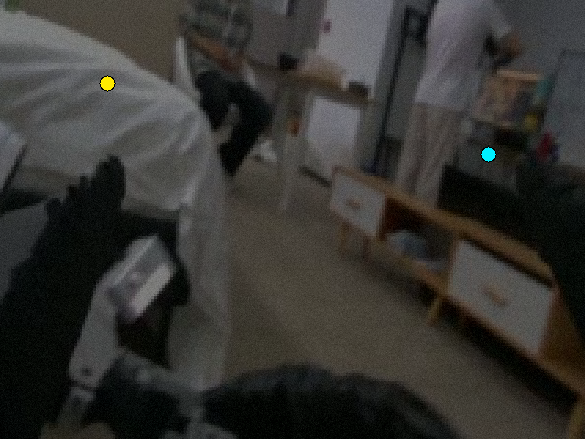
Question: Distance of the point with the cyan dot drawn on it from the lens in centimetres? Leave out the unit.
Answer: 379

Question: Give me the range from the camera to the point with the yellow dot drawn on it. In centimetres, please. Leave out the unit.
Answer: 95

